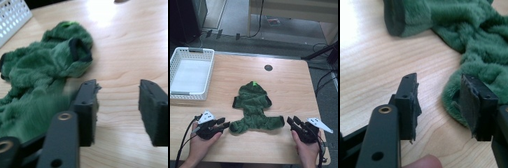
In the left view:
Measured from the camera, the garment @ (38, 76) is 23.6 cm away.
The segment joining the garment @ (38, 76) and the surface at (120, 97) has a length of 12.6 cm.
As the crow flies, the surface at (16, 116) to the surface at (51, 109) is 5.0 cm.
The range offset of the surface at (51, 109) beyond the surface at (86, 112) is 9.1 cm.
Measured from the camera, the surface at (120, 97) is 18.2 cm away.
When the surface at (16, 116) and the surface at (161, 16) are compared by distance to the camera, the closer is the surface at (16, 116).
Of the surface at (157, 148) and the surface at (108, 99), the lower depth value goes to the surface at (157, 148).
